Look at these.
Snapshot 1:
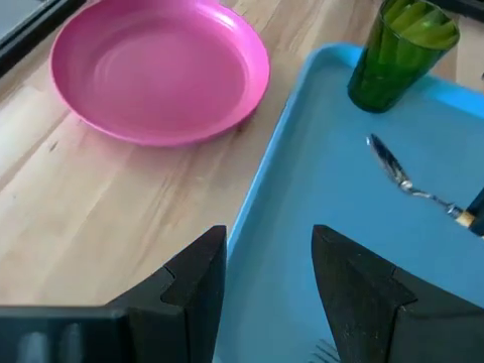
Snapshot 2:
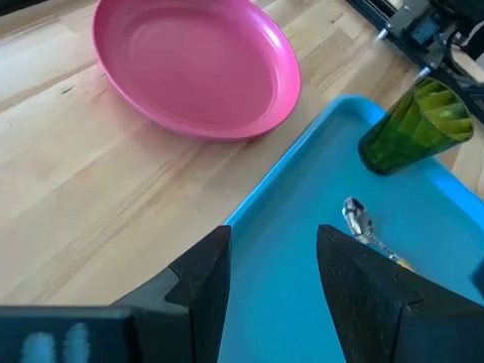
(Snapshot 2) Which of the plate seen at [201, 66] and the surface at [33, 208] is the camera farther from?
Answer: plate seen at [201, 66]
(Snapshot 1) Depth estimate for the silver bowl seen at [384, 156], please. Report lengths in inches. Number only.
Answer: 15.7
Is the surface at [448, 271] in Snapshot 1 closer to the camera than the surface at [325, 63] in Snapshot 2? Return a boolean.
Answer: True
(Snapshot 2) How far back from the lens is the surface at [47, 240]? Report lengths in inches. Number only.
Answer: 10.8
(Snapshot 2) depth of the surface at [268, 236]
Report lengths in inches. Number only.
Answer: 13.7
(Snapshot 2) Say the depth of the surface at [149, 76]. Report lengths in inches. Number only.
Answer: 14.8
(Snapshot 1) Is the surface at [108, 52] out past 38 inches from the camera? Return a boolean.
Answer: False
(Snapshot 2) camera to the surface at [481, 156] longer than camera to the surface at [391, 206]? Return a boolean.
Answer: True
